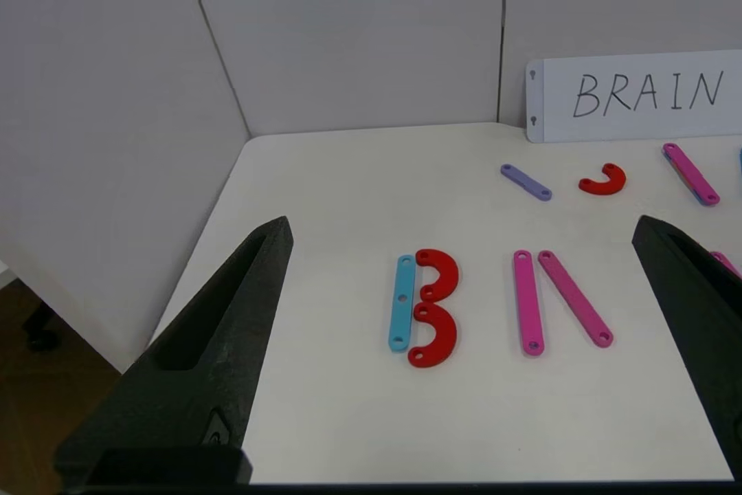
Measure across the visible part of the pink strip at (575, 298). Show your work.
Physical span ≈ 12.5 cm
Opposite edges: (541, 251), (609, 346)
Apparent span = √((609 - 541)² + (346 - 251)²) = 117 px
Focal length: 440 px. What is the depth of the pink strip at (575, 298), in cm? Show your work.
Depth = focal length × physical span / apparent span = 440 × 12.5 / 117 = 47.0 cm
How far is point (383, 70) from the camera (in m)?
0.637
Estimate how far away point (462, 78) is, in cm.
64.4
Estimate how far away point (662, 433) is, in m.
0.359
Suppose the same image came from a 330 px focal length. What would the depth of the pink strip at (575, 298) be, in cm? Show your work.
Depth = focal length × physical span / apparent span = 330 × 12.5 / 117 = 35.3 cm
